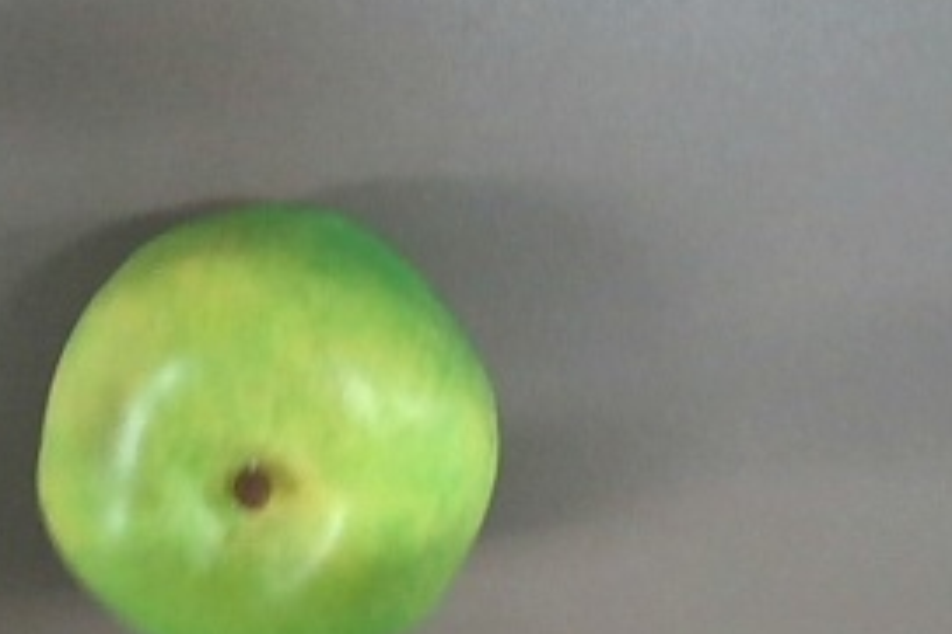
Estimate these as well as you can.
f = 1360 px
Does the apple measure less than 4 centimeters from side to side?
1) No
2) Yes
1) No
